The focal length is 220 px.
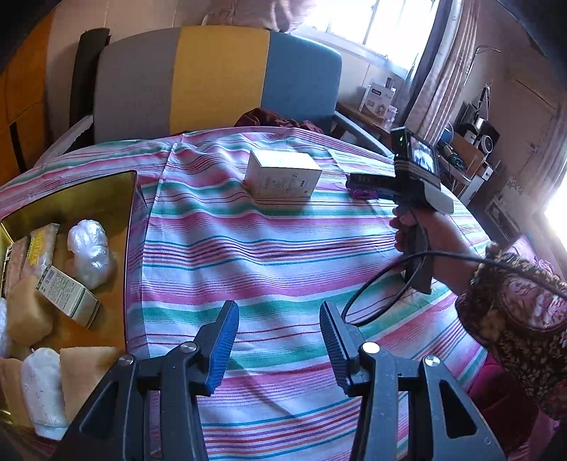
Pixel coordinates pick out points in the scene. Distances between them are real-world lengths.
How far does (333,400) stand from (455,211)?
26.46 inches

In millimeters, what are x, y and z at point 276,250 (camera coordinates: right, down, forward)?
(-3, 3, 238)

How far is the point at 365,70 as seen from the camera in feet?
3.277

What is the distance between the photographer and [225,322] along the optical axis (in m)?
0.096

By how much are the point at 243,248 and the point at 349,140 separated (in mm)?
1354

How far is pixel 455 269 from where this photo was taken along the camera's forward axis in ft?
0.605

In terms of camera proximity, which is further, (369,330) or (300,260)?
(300,260)

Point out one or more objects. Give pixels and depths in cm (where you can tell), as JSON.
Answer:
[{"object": "small printed box", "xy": [67, 296]}, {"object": "packet", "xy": [361, 193]}, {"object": "gold tin", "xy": [130, 213], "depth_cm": 15.9}]

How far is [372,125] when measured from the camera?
3.002 feet

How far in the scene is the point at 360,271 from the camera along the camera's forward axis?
252 millimetres

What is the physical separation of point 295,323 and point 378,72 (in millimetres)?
1665

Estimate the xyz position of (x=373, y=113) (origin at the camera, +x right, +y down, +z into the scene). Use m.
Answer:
(0.561, -0.795, 1.024)

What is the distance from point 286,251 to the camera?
24.2 cm

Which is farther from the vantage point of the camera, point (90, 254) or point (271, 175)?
point (271, 175)

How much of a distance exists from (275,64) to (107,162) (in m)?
0.790

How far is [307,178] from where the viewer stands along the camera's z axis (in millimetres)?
300

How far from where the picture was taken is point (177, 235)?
0.229 meters

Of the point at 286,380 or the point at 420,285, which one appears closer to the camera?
the point at 286,380
